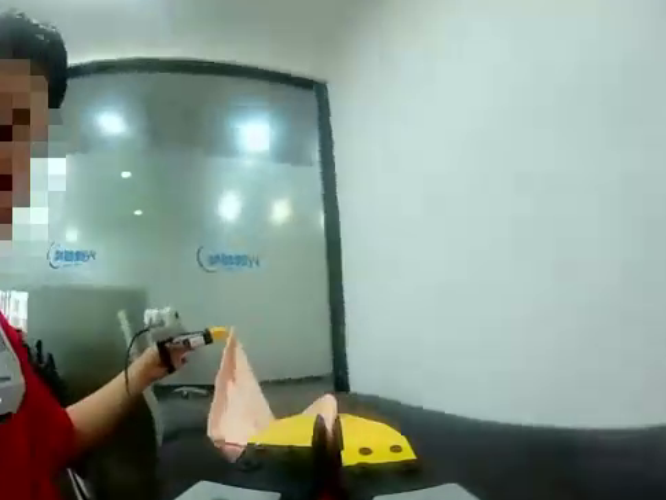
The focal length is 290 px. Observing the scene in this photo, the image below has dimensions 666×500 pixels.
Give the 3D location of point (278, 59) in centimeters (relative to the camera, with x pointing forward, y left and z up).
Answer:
(136.8, 30.4, 108.6)

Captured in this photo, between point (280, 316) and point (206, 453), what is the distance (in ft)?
2.233

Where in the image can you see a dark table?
[555, 467]

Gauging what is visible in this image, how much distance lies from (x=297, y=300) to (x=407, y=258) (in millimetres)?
496

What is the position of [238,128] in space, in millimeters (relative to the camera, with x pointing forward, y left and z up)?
(1223, 436, 575)

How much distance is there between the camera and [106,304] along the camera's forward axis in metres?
0.800

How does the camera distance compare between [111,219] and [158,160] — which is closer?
[111,219]

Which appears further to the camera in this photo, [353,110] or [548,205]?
[353,110]

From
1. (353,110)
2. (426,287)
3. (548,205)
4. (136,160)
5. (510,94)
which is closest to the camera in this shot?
(548,205)

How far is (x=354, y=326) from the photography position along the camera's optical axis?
3.625 ft

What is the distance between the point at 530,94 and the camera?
0.490m

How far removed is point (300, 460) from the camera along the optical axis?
0.218ft

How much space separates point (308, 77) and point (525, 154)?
4.290ft

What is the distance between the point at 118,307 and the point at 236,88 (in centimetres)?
115.4

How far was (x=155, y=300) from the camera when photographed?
2.952ft

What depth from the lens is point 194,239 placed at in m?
1.021

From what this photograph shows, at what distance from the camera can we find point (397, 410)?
29.18 inches

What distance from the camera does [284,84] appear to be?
55.85 inches
